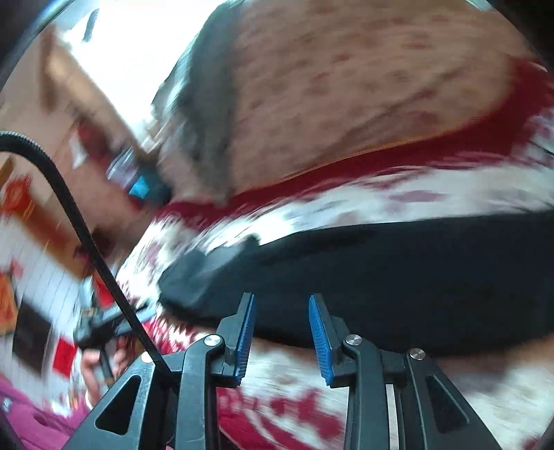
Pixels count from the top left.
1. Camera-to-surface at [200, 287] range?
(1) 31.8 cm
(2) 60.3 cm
(1) 31.8 cm
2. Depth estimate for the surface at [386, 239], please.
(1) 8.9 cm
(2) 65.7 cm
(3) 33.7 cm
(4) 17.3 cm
(4) 17.3 cm
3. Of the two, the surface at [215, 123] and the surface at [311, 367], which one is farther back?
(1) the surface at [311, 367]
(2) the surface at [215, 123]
(2) the surface at [215, 123]
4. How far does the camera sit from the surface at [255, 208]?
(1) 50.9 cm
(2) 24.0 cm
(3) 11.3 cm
(1) 50.9 cm
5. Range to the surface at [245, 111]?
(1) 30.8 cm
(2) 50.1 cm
(2) 50.1 cm
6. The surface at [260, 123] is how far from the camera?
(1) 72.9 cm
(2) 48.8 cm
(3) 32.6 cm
(2) 48.8 cm
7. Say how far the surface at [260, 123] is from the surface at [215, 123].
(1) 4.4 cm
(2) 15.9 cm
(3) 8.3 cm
(2) 15.9 cm
